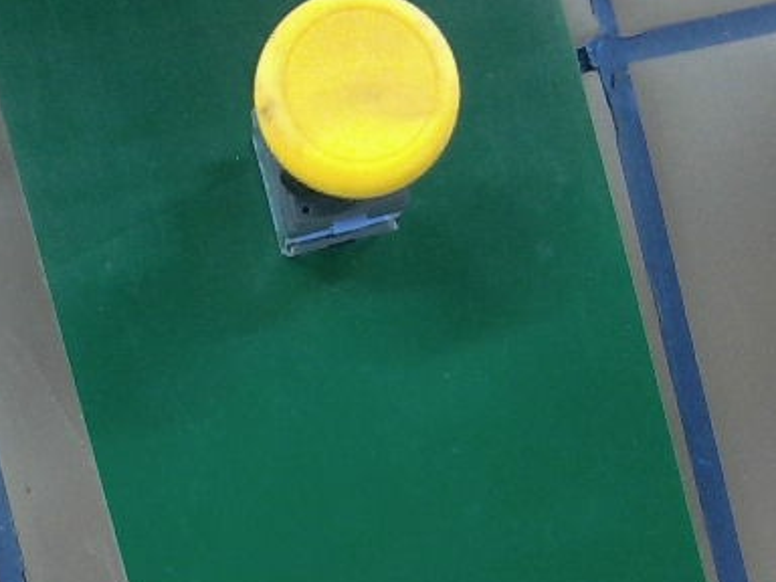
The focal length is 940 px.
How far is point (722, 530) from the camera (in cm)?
32.4
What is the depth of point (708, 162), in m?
0.322
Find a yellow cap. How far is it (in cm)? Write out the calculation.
Position in the image: (354, 79)
Edge pixels: (255, 92), (457, 92)
Apparent size = 457 - 255 = 202 px
Physical size ~ 4.1 cm
Depth = focal length * physical size / apparent size = 940 * 4.1 / 202 = 19.1 cm
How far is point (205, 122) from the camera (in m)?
0.246
